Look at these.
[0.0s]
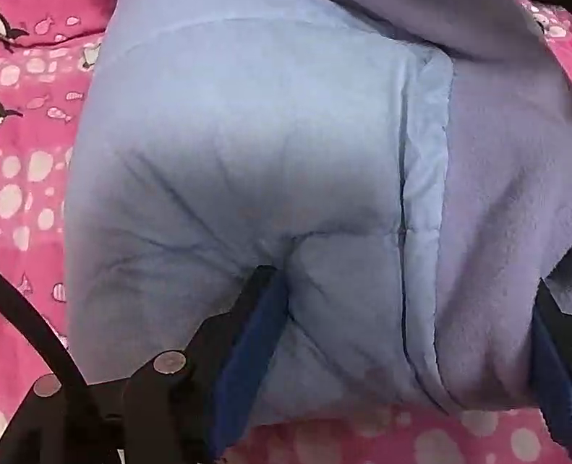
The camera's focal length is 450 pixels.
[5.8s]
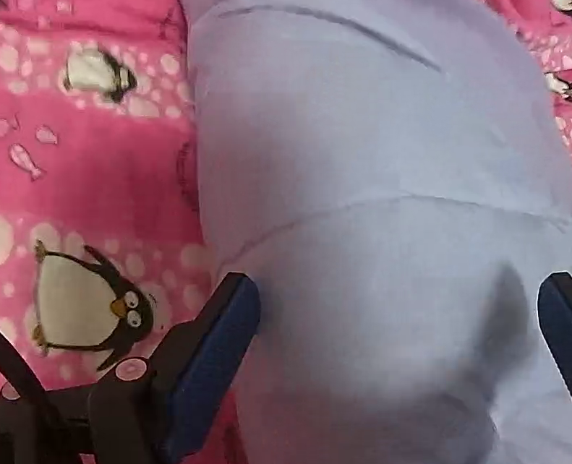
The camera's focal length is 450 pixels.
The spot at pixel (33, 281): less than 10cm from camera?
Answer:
no
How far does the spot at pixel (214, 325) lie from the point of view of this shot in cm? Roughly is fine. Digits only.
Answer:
10
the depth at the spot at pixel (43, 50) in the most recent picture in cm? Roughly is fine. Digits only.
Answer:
23
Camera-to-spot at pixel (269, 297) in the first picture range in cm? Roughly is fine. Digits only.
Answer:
11
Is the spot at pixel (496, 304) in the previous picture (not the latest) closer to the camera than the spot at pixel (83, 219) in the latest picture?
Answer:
yes
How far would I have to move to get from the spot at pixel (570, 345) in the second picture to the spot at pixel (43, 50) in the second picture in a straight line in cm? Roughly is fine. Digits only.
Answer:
30
